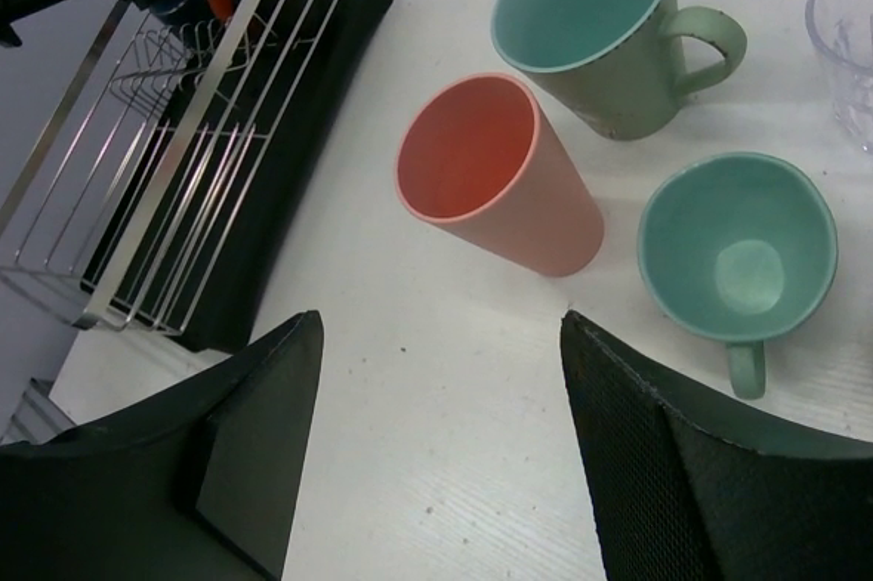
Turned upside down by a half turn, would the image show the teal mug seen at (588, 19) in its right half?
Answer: no
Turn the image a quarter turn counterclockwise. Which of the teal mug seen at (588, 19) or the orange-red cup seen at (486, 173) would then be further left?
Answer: the teal mug
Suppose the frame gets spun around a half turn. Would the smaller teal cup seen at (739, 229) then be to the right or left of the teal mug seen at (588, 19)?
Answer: left
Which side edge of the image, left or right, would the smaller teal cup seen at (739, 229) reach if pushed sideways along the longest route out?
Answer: left
